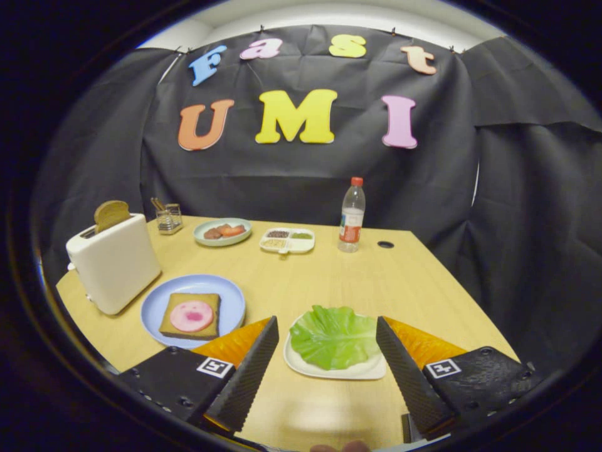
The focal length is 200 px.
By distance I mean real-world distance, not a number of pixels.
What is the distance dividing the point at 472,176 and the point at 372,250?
67.4 centimetres

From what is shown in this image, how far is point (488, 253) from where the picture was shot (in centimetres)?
56.7

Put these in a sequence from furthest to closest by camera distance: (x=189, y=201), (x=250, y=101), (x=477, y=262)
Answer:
(x=189, y=201) > (x=250, y=101) > (x=477, y=262)

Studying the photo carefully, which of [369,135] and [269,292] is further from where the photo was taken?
[369,135]

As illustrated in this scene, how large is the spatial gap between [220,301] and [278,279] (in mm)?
148

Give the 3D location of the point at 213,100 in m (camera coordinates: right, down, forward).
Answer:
(-0.509, -0.753, 0.782)

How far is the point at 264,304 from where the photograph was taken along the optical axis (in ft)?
1.140

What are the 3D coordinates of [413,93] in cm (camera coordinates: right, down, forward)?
(48.0, -72.4, 62.6)

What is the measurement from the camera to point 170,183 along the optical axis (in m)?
0.925

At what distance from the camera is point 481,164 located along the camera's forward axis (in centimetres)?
58.9

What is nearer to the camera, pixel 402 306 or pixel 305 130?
pixel 402 306

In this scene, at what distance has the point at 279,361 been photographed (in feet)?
0.720

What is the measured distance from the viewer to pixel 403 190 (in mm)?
816

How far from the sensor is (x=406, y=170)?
78.2 centimetres

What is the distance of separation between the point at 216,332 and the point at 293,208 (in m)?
0.738

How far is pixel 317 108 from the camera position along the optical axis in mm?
764

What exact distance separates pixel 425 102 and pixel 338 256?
2.929 ft

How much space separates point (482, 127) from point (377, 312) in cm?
101.0

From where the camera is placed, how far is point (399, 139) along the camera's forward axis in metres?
0.734

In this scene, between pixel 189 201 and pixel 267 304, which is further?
pixel 189 201

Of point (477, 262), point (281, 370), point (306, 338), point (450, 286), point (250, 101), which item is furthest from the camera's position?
point (250, 101)

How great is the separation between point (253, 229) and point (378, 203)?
55.6 cm

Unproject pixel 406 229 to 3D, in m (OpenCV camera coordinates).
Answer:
(0.496, 0.017, 0.863)
